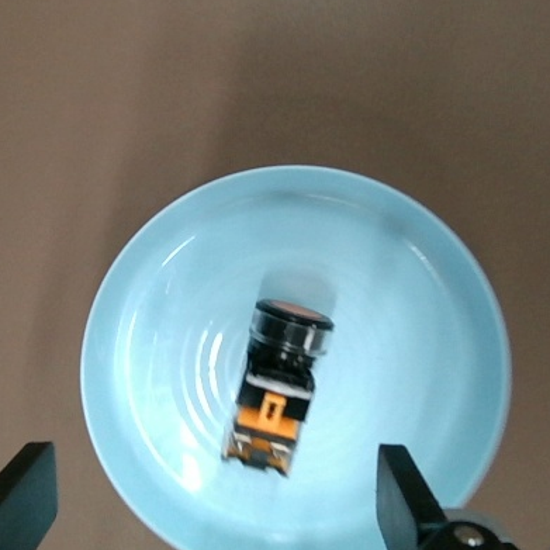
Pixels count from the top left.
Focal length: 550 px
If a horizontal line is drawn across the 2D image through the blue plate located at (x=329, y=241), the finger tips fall below it.
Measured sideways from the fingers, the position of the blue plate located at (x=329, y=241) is 4 cm right.
